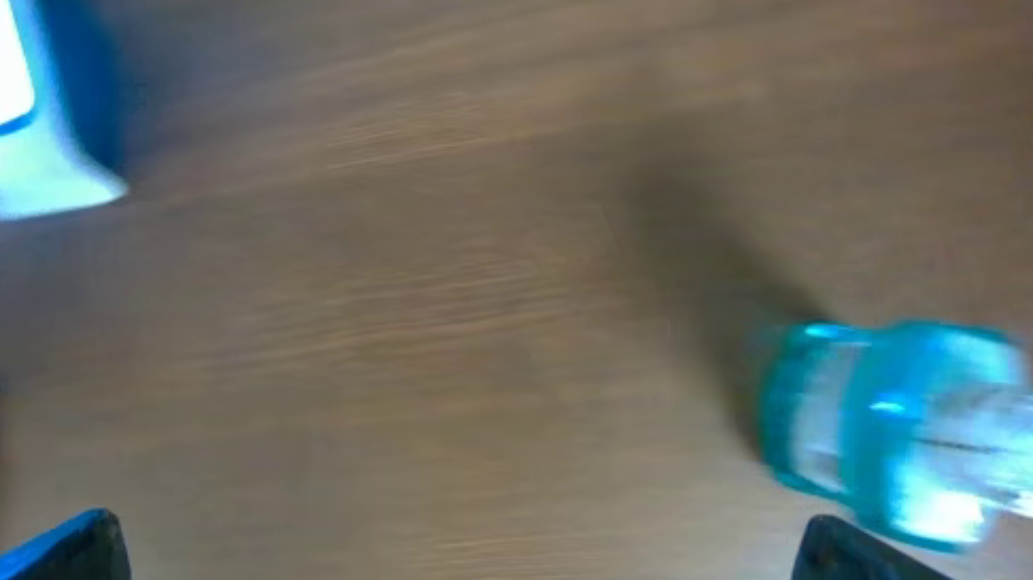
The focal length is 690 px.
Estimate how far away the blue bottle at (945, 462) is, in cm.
20.3
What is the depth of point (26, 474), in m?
0.39
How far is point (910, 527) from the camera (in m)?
0.20
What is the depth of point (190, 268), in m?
0.38
